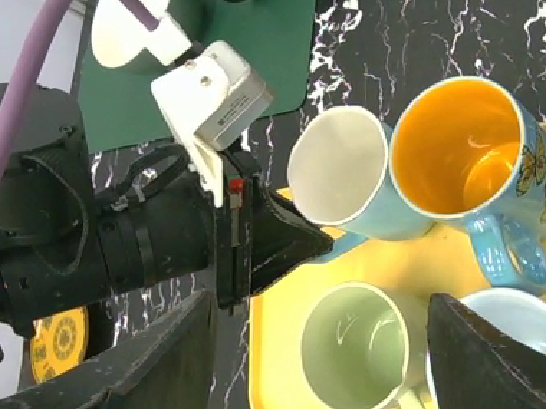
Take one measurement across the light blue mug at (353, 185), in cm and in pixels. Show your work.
True size ~ 9.1 cm
Endpoints: (326, 111), (372, 236)
Apparent size = sqrt((372 - 326)**2 + (236 - 111)**2) = 133 px
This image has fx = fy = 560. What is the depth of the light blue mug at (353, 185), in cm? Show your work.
Depth = focal length * true size / apparent size = 560 * 9.1 / 133 = 38.3 cm
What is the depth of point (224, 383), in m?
0.551
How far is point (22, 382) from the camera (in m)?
0.789
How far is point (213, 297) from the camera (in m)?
0.335
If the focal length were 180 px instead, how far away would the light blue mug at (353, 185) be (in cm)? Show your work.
Depth = focal length * true size / apparent size = 180 * 9.1 / 133 = 12.3 cm
